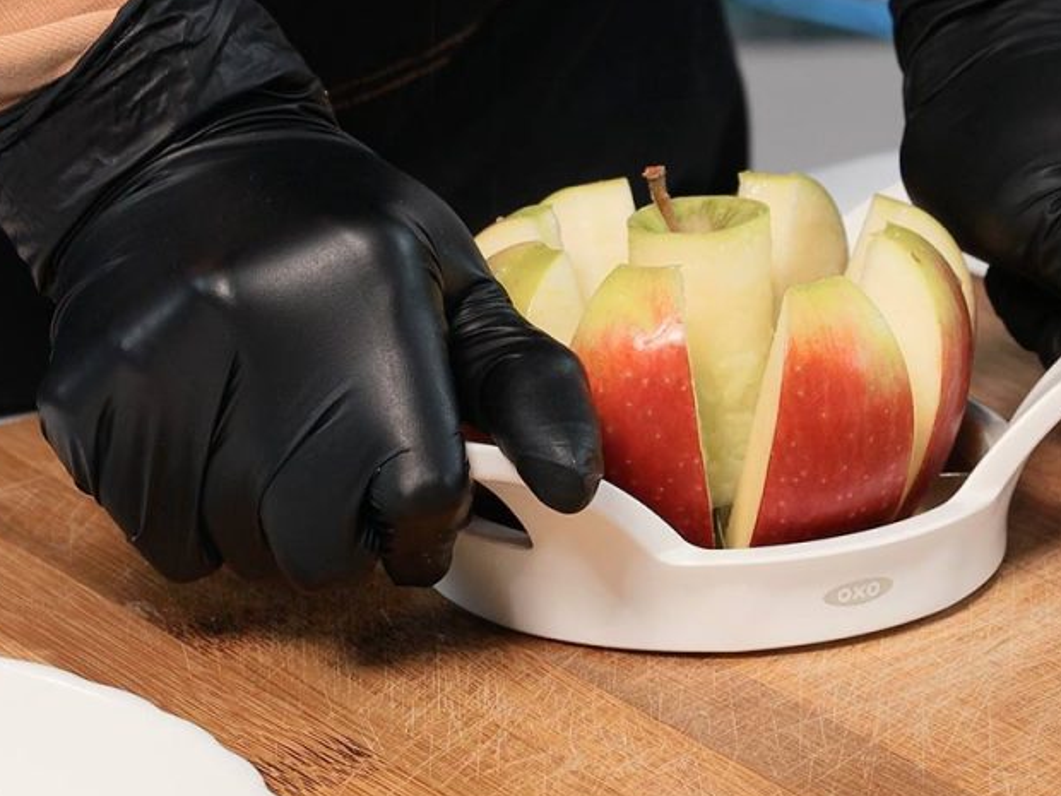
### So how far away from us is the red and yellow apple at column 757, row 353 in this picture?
66.1 centimeters

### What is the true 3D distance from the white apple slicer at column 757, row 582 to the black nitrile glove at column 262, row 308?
10.6 centimeters

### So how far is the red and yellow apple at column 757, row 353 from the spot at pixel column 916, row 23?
17.4 centimeters

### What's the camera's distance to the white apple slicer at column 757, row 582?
64.1 centimeters

